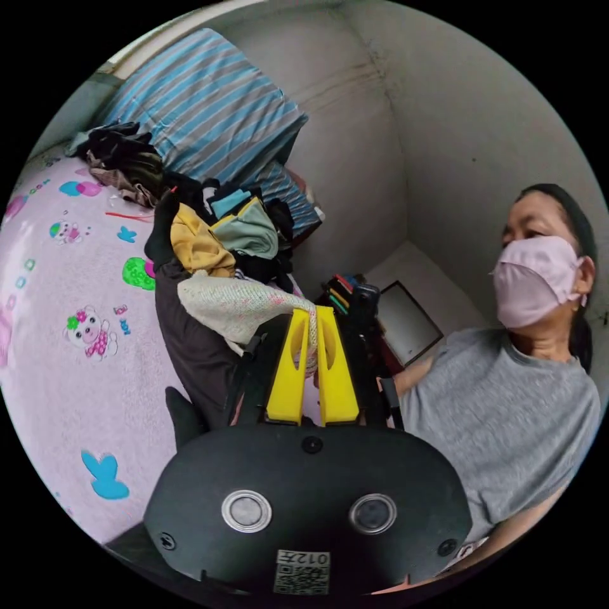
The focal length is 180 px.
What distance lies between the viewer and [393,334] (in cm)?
359.7

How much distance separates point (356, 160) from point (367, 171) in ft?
0.942

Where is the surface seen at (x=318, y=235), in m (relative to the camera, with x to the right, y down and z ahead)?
(0.148, -1.079, 2.512)

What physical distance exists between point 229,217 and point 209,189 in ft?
1.190

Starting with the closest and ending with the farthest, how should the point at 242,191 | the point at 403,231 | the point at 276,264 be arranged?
the point at 242,191
the point at 276,264
the point at 403,231

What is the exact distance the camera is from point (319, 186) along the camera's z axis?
1909mm

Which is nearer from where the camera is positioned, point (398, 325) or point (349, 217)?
point (349, 217)

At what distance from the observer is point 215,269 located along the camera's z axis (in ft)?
2.178

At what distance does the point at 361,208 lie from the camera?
2.482 metres

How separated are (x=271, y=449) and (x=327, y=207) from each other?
8.525 feet

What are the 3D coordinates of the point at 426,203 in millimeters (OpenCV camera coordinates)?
(2091, -1854, 2429)

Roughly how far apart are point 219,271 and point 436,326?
4158 mm

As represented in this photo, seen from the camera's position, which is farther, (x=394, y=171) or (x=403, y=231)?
(x=403, y=231)

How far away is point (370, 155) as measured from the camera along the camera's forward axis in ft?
5.855

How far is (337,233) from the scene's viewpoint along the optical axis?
2.667m

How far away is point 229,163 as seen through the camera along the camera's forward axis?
0.899 meters

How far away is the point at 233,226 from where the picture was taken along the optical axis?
0.776m

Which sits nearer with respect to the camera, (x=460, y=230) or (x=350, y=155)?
(x=350, y=155)

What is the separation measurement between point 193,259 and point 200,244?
9.1 cm

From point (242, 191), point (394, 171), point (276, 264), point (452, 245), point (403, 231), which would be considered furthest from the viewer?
point (403, 231)

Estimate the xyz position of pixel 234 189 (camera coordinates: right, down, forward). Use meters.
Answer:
(-0.451, -0.719, 0.888)

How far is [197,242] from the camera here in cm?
60.4

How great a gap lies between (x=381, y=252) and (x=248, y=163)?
3.453 meters
